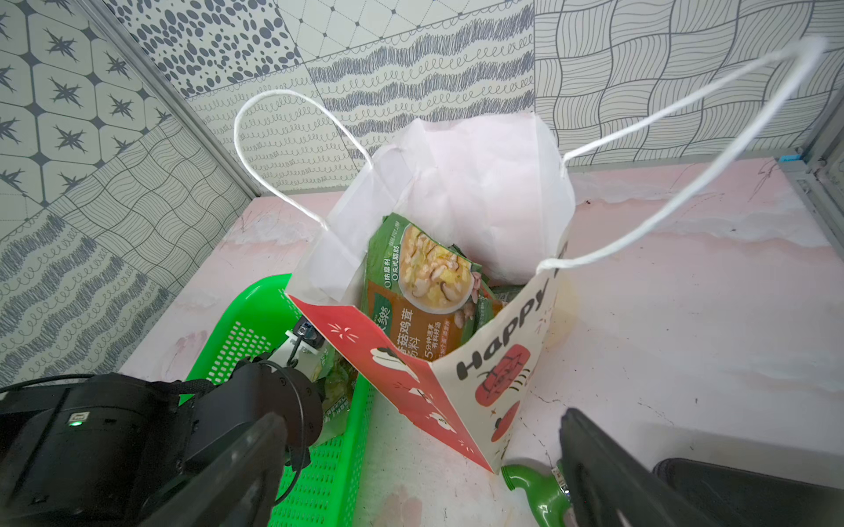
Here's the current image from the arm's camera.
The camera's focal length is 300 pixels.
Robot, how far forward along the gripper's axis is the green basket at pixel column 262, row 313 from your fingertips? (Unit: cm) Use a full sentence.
For the fingertips to be even with the green basket at pixel column 262, row 313, the arm must advance 31.7 cm.
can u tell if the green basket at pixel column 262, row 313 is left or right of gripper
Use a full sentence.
Relative to the end effector, the green basket at pixel column 262, row 313 falls on the left.
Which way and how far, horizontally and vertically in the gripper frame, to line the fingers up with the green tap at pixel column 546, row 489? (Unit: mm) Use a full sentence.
To line the gripper up with the green tap at pixel column 546, row 489 in its own frame, it should move 119 mm right and 217 mm down.
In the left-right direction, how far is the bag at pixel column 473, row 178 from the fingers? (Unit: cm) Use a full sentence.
The left/right displacement of the bag at pixel column 473, row 178 relative to the tool tip is 5.2 cm right.
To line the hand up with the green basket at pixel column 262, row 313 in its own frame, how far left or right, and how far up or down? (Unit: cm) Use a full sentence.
To line the gripper up with the green basket at pixel column 262, row 313 in its own frame, it should move 25.1 cm left and 19.5 cm down.
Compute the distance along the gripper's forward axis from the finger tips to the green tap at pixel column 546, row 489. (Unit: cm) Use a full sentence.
The approach-axis offset between the TCP and the green tap at pixel column 546, row 489 is 9.5 cm.
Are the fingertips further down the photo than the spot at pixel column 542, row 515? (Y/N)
N.
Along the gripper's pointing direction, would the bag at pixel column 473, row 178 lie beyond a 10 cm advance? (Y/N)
Y
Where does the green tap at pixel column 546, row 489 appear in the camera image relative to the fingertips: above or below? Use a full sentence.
The green tap at pixel column 546, row 489 appears below the fingertips in the camera image.
